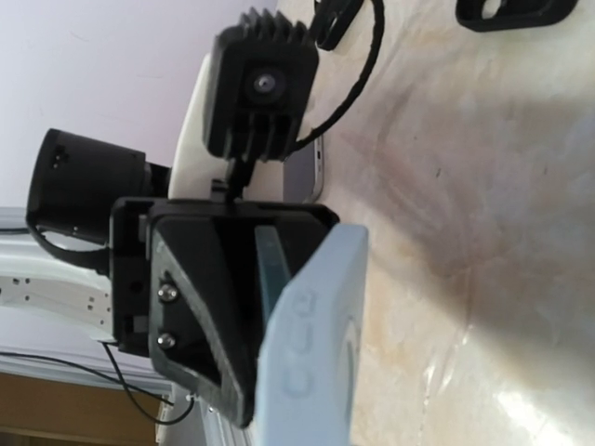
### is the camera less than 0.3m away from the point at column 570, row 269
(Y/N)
Y.

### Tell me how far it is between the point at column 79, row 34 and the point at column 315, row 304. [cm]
Approximately 76.1cm.

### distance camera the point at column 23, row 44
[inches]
Approximately 26.3in.

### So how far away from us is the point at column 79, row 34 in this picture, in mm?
Approximately 691mm.

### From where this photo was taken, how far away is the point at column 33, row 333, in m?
Approximately 0.823m.

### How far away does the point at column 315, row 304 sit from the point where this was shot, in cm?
Approximately 9.3cm.

